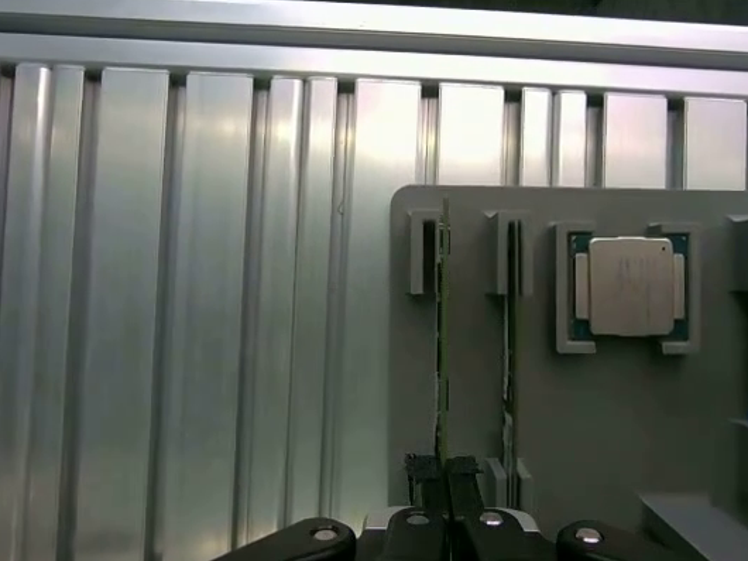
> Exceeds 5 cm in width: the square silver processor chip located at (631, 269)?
no
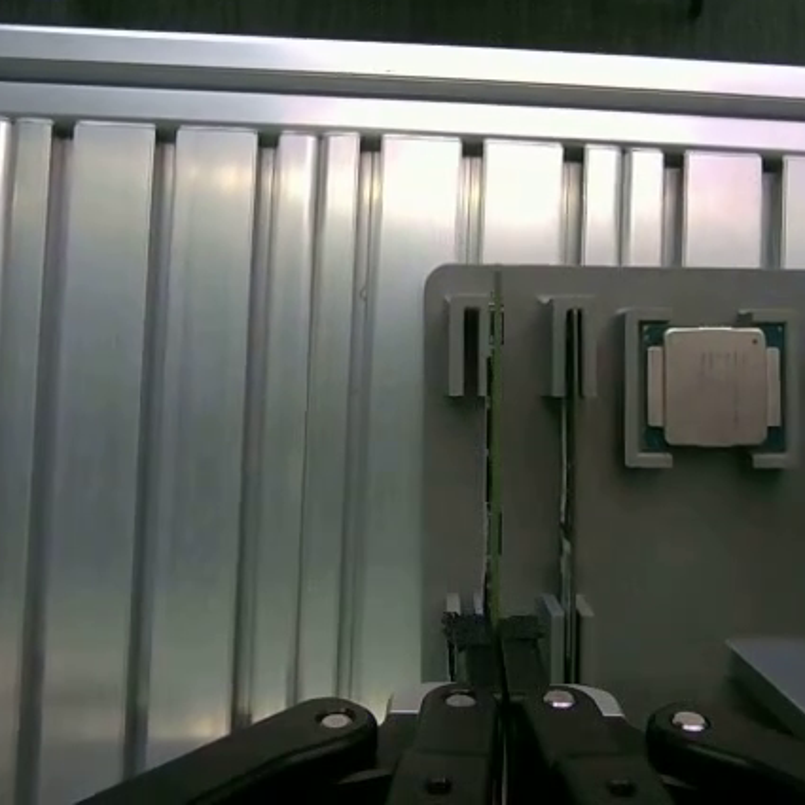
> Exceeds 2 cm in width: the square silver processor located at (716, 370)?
yes
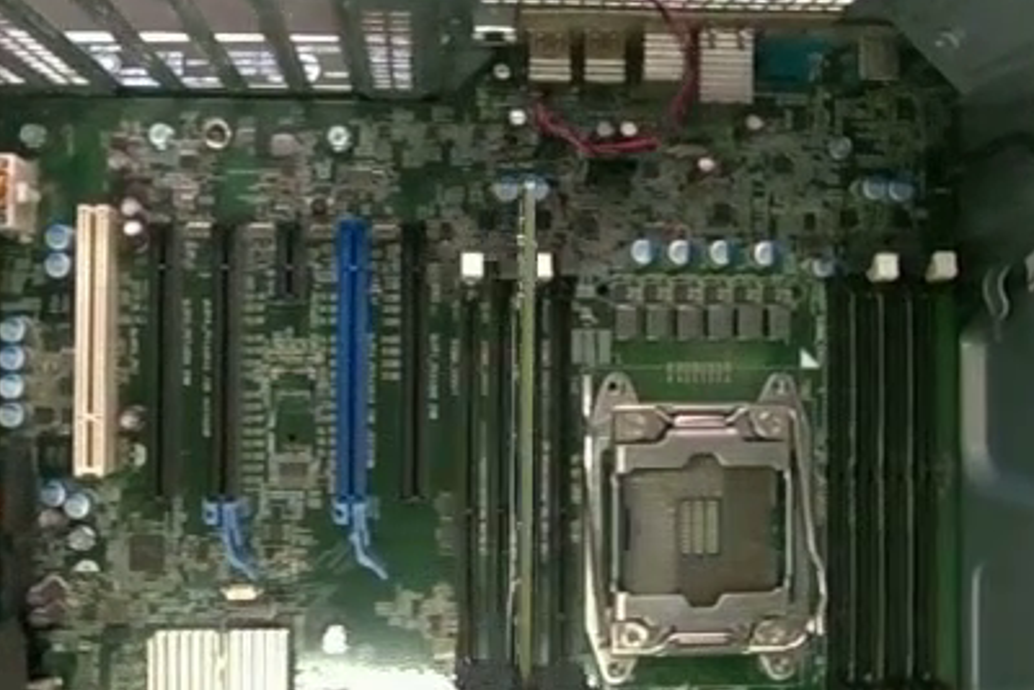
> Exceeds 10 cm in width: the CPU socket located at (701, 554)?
no
